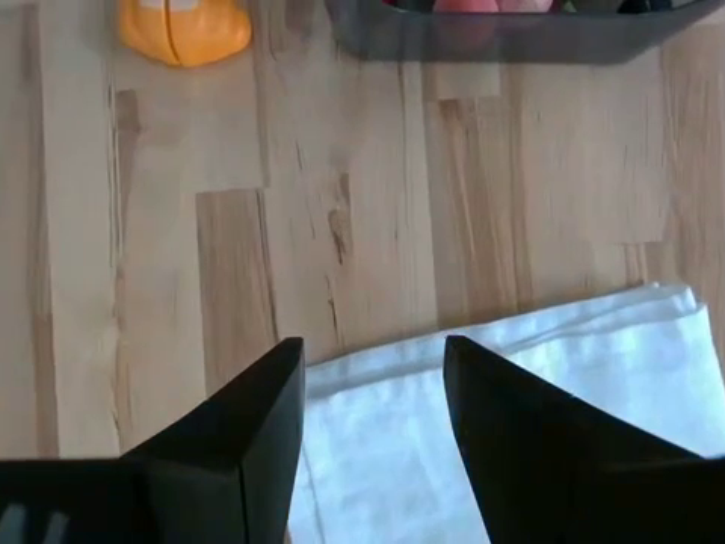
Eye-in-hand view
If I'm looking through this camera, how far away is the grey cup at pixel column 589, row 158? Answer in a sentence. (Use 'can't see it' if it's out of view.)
can't see it

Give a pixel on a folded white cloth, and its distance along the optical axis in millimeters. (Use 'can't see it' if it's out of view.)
column 609, row 372, 262 millimetres

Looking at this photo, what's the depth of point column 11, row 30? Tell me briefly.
274 millimetres, roughly.

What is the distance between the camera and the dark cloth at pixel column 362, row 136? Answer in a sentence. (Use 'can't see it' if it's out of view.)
can't see it

